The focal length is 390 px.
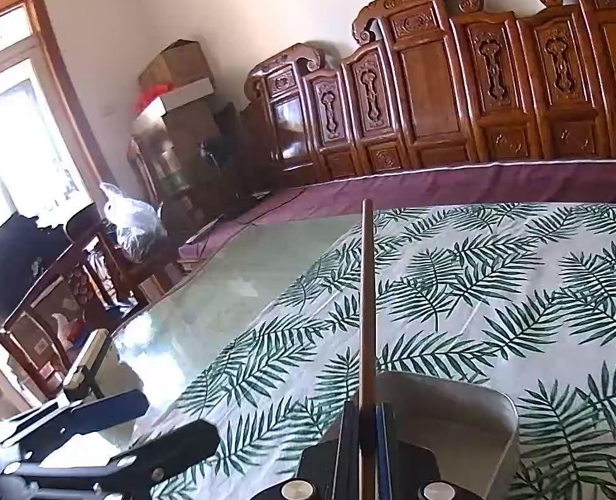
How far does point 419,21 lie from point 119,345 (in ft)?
4.26

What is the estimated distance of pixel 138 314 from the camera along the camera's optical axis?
2.721 feet

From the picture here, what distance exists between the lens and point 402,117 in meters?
1.33

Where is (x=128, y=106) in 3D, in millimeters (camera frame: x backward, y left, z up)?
(-2022, 1069, 877)

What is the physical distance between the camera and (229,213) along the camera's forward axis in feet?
5.89

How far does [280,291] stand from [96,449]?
36.6 centimetres

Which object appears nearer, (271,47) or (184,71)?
(271,47)

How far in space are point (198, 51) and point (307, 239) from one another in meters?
1.74

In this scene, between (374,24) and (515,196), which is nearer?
(515,196)

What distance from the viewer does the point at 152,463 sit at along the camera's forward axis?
12.5 centimetres

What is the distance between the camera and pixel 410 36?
1.19 meters

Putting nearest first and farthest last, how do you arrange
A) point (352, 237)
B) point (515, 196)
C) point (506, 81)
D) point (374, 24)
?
point (352, 237)
point (515, 196)
point (506, 81)
point (374, 24)

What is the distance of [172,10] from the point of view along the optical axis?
1926 mm

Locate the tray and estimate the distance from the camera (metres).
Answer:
[457, 418], 0.250 metres

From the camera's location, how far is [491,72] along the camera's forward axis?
104.4 cm

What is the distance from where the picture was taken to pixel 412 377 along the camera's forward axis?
259mm

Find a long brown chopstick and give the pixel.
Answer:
[367, 322]

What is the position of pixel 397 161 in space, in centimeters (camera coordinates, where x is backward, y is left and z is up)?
(-139.4, -32.1, 33.6)

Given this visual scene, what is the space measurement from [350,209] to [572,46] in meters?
0.86
